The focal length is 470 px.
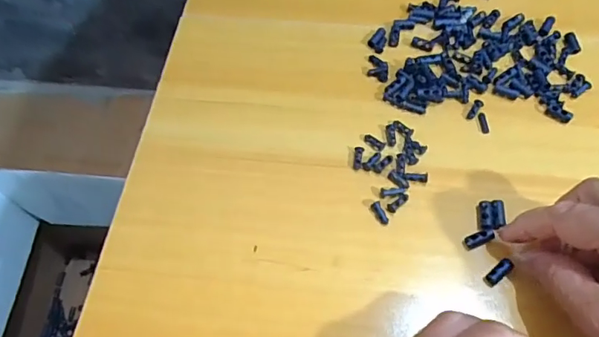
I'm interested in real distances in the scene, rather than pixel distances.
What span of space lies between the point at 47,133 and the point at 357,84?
0.891 metres

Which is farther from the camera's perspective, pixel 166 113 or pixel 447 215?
pixel 166 113

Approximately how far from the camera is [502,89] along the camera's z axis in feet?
1.215

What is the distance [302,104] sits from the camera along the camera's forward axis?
1.224 feet

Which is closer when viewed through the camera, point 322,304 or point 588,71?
point 322,304

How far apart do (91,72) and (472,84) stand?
88.7 centimetres

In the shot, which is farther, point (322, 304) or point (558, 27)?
point (558, 27)

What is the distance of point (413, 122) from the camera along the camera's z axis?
35.9 centimetres

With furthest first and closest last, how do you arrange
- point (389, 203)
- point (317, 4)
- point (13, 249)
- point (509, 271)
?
point (13, 249) > point (317, 4) > point (389, 203) > point (509, 271)

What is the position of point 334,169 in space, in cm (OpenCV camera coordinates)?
(2.5, 0.1, 34.6)

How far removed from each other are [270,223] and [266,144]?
64mm

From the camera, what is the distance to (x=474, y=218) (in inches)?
12.62

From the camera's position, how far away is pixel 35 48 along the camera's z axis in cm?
100.8

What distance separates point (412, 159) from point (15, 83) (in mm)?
1078

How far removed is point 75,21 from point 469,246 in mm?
875

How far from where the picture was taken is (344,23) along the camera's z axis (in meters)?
0.417

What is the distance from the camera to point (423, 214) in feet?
1.062

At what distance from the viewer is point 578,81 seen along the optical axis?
36.7 cm

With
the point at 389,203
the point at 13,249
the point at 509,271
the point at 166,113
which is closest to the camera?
the point at 509,271

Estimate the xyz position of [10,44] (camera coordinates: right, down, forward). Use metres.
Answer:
(-0.613, -0.262, 1.004)

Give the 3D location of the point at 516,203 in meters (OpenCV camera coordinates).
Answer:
(0.146, 0.024, 0.319)

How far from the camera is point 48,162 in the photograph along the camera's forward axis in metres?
1.053
